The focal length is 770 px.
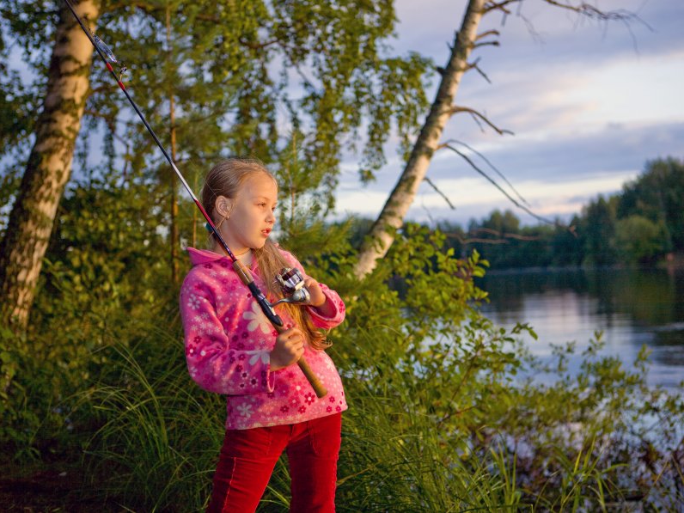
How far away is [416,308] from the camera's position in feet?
19.1

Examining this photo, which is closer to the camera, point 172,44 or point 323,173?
point 323,173

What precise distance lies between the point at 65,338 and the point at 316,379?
412 centimetres

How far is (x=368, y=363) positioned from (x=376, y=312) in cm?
76

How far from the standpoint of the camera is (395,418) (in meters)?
4.26

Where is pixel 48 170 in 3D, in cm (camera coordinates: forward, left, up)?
(553, 210, 62)

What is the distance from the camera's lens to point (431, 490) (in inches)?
125

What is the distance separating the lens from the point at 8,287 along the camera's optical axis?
529 centimetres

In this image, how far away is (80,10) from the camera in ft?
19.0

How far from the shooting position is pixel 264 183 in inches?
98.1

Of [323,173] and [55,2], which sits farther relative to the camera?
[55,2]

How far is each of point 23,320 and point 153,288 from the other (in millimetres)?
1082

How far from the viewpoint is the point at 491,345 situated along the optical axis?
5.38 meters

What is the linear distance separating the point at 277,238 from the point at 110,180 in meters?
2.45

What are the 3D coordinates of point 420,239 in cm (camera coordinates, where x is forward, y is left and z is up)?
(603, -61, 13)

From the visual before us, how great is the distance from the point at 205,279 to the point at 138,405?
1637 mm

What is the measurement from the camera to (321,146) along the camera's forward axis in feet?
30.1

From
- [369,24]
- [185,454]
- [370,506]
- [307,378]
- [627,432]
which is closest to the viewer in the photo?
[307,378]

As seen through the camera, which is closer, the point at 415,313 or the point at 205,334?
the point at 205,334

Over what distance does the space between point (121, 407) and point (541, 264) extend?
73.1 m

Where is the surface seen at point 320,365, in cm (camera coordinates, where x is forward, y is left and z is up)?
(248, 7, -35)

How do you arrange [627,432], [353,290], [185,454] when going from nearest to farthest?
[185,454]
[353,290]
[627,432]

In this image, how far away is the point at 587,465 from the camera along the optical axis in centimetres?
347
